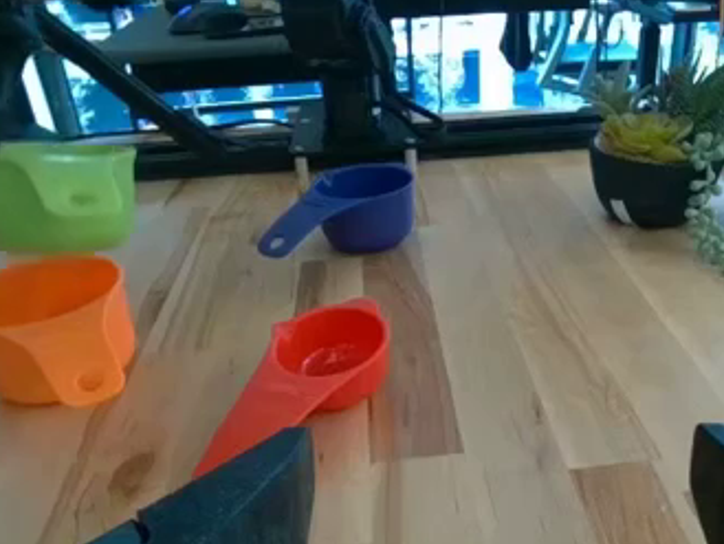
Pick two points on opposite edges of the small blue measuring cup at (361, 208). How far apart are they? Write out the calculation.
Real span: about 9.2 cm
Edge pixels: (285, 212), (413, 206)
Span in the image = sqrt((413 - 285)^2 + (212 - 206)^2) = 128 px
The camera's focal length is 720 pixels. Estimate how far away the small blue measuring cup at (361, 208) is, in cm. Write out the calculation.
Distance = focal length * real span / span in the image = 720 * 9.2 / 128 = 51.7 cm
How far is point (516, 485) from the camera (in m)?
0.314
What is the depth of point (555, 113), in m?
0.782
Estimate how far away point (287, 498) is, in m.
0.091
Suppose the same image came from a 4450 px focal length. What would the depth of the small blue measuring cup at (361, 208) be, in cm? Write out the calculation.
Distance = focal length * real span / span in the image = 4450 * 9.2 / 128 = 319.8 cm
